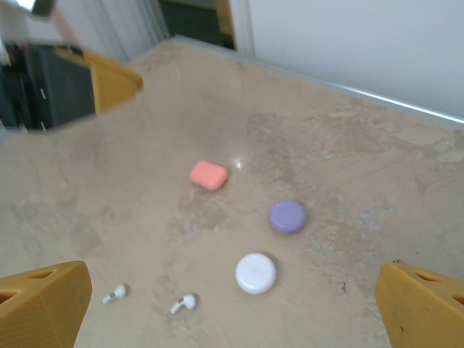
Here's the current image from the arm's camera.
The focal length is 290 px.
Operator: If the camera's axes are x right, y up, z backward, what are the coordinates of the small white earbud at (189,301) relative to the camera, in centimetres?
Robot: (-5.0, -15.8, -34.9)
